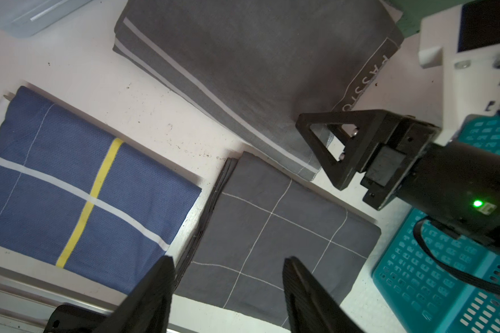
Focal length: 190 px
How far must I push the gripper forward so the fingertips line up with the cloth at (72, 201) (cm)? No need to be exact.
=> 11
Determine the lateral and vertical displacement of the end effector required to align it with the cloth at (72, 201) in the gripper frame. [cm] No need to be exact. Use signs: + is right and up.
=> -18, -5
